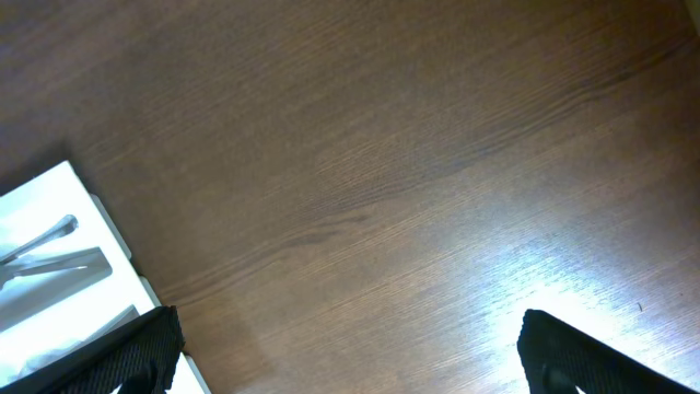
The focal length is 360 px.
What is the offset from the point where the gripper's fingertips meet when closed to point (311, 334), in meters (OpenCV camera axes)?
(-0.039, 0.119, 0.298)

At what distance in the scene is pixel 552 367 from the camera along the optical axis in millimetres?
80

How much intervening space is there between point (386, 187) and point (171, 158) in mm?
232

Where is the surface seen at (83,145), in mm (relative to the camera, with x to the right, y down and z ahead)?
(-285, -55, 381)

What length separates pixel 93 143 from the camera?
1.247 feet

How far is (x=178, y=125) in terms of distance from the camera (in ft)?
1.23

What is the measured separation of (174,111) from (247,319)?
239 millimetres

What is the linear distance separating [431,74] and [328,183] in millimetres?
153

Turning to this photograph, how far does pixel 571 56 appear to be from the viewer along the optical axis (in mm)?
356

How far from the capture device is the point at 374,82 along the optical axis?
0.36 m

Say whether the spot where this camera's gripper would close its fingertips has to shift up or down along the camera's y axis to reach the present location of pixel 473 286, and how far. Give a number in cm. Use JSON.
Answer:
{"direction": "down", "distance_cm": 6.3}

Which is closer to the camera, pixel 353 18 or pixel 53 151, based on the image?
pixel 353 18

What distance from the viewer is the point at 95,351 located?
0.220 feet

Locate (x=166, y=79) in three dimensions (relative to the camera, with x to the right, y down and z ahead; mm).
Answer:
(-190, -123, 371)

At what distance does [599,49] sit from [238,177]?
39.3 centimetres

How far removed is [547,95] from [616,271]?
0.20 metres

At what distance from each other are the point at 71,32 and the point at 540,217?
0.53m

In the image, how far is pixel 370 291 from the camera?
38.6 centimetres

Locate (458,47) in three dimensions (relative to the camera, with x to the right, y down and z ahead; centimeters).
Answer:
(11.4, -15.0, 35.9)

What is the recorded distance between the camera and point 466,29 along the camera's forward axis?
357 millimetres

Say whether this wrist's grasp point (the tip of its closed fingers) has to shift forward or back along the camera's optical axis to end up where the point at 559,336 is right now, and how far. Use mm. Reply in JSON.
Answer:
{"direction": "back", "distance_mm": 17}

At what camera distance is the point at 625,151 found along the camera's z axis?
36.3cm

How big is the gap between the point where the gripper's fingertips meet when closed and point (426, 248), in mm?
298
